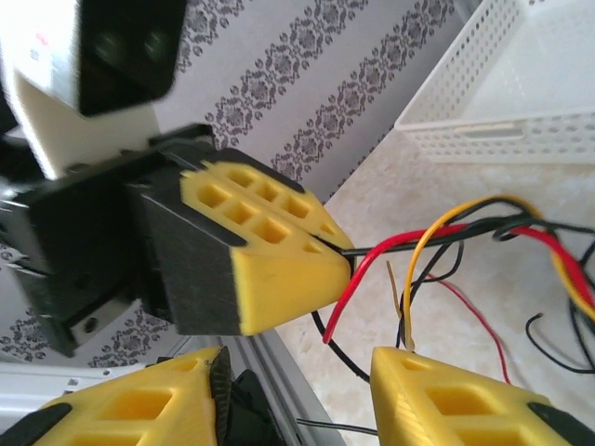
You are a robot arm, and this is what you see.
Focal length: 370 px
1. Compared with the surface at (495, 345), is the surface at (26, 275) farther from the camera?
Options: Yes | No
No
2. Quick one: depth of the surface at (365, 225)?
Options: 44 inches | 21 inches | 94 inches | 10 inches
21 inches
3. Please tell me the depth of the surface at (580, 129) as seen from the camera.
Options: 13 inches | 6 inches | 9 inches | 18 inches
13 inches
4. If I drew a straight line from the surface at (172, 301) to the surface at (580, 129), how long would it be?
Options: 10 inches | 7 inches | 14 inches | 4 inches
14 inches
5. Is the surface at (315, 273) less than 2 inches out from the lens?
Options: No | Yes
No
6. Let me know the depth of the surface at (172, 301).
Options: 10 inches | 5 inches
5 inches
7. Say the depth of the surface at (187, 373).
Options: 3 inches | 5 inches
3 inches
